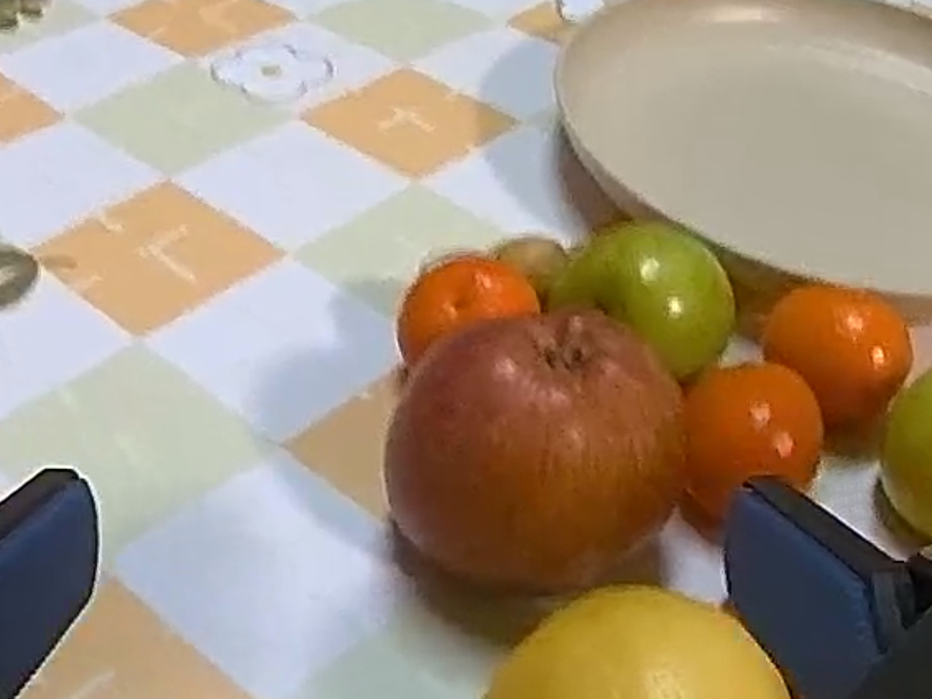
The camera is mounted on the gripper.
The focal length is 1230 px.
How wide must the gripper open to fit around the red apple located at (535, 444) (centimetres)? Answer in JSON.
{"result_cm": 6.3}
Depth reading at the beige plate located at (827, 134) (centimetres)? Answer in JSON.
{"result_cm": 42.1}
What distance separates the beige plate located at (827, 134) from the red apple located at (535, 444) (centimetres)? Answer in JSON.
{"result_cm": 23.6}
